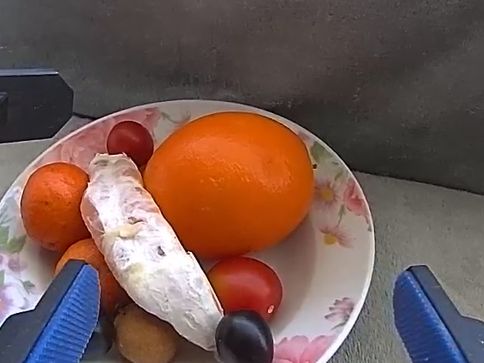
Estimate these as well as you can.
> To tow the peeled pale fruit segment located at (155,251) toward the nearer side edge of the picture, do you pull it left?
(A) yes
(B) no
A
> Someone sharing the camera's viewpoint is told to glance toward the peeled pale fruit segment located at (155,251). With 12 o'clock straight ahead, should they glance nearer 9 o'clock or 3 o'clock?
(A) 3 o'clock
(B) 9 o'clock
B
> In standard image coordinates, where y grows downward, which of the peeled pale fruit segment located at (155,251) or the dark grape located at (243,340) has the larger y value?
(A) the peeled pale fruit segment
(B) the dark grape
B
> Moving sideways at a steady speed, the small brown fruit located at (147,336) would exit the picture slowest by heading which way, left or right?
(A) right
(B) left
A
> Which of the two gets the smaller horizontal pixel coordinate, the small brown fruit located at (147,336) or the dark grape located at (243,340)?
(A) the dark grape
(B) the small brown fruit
B
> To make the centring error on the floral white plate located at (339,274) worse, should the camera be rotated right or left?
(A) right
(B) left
B
